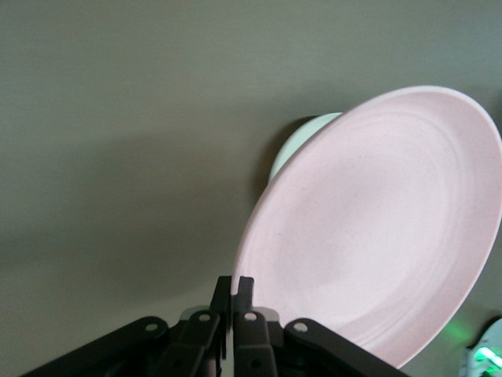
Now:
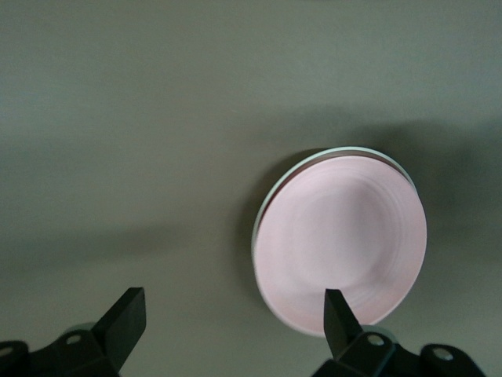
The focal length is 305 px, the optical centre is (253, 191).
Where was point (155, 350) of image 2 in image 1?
[187, 298]
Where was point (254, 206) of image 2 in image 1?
[264, 167]
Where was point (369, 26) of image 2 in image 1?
[346, 18]
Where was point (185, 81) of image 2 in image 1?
[208, 62]
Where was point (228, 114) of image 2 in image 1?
[243, 90]
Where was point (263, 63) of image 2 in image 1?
[268, 47]
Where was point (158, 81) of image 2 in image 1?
[187, 62]
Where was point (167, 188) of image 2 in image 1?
[195, 154]
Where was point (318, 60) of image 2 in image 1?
[309, 45]
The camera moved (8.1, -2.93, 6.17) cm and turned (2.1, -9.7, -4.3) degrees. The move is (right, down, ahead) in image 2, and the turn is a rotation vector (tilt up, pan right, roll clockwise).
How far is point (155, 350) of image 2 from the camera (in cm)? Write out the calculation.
Match in image 1: (187, 298)
Lens distortion: small
Without the rotation = (187, 298) rotated by (-2.1, 9.7, 4.3) degrees = (231, 305)
Disparity in x = 231 − 155 = 76 px
Pixels from centre = 231 − 253 = -22 px
Depth = (focal length × move right − pixels from centre × move ahead) ÷ disparity = (305 × 8.1 − (-22) × 6.17) ÷ 76 = (2470.5 − (-135.74)) ÷ 76 = 2606.24 ÷ 76 = 34.3 cm
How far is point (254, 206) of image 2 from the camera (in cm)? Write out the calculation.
Match in image 1: (264, 167)
Lens distortion: small
Without the rotation = (264, 167) rotated by (-2.1, 9.7, 4.3) degrees = (318, 181)
Disparity in x = 318 − 254 = 64 px
Pixels from centre = 318 − 253 = 65 px
Depth = (focal length × move right − pixels from centre × move ahead) ÷ disparity = (305 × 8.1 − 65 × 6.17) ÷ 64 = (2470.5 − 401.05) ÷ 64 = 2069.45 ÷ 64 = 32.3 cm
